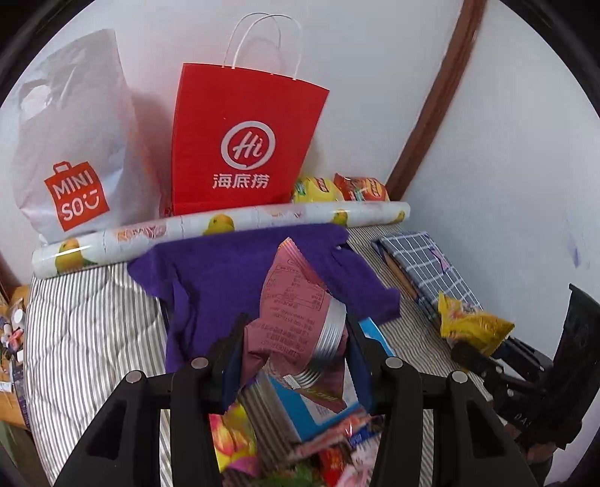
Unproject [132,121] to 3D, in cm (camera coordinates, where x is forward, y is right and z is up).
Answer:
(20.9, -22.2, 18.8)

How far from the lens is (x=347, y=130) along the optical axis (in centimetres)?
52.0

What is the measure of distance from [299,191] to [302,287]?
15.48 inches

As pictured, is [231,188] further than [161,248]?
Yes

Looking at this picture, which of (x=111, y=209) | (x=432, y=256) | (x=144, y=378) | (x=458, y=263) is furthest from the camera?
(x=458, y=263)

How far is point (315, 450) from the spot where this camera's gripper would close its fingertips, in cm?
14.2

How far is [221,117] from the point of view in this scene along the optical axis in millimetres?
258

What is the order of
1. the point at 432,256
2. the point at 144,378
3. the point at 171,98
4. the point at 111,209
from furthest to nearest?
the point at 432,256
the point at 171,98
the point at 111,209
the point at 144,378

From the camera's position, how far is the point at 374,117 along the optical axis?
20.47 inches

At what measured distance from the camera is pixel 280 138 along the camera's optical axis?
32.7cm

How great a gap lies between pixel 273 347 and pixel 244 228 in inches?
11.45

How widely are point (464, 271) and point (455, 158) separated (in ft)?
1.199

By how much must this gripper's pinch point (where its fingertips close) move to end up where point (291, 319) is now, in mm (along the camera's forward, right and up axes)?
(-33, -2, 9)

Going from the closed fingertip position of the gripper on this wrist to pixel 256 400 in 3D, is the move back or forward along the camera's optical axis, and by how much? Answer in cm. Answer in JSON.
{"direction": "forward", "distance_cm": 9.6}

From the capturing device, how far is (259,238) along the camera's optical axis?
1.228 ft

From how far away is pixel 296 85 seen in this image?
26.6 cm

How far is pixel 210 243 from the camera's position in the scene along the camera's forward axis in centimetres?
33.0

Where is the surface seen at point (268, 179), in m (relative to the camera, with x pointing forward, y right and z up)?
(0.380, -0.048, 0.140)

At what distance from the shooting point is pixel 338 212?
458 mm

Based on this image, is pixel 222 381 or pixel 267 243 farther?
pixel 267 243

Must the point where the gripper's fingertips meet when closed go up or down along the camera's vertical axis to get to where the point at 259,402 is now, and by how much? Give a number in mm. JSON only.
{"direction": "down", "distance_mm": 128}

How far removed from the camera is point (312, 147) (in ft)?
1.709

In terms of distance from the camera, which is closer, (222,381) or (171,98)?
(222,381)

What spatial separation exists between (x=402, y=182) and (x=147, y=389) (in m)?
0.851

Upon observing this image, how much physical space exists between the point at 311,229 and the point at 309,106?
22.1 centimetres

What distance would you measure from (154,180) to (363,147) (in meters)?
0.547

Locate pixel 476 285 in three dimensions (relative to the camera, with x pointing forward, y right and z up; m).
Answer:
(0.569, 0.577, -0.080)
